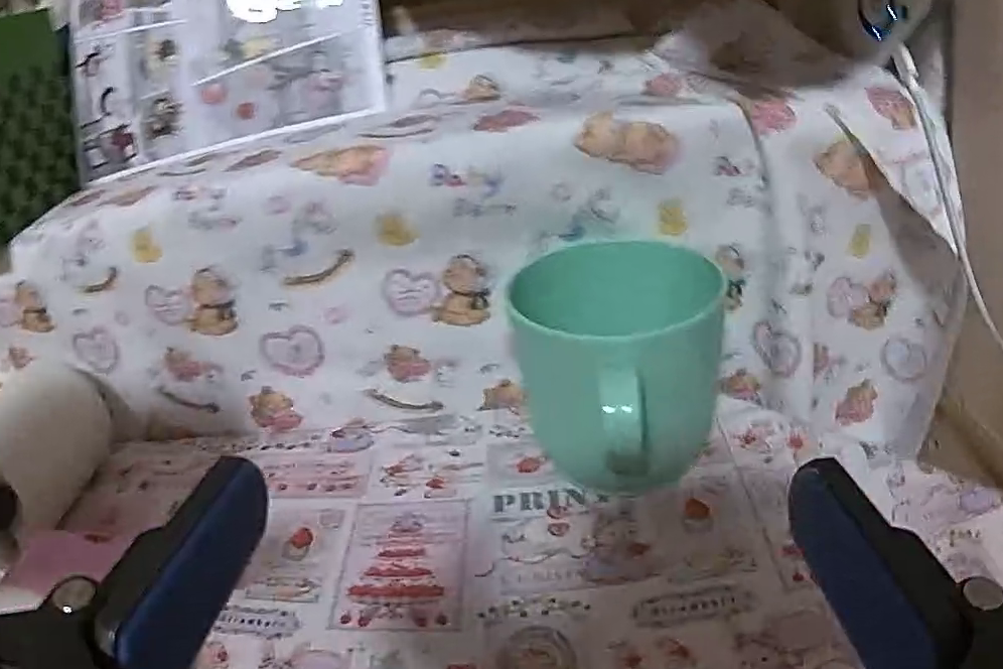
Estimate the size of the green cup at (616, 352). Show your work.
Physical size ≈ 11.4 cm
Edge pixels: (616, 241), (616, 491)
Size in the image = 491 − 241 = 250 px
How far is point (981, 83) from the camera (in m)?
0.229
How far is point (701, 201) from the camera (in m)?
0.285
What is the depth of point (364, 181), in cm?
26.6
